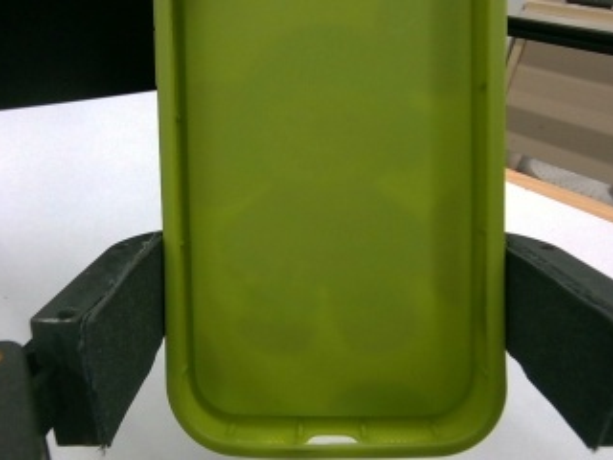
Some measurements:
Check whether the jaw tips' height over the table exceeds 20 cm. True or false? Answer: False.
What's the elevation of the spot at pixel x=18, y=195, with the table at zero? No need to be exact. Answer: Its height is 0 cm.
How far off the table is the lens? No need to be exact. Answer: The camera is at 15 cm.
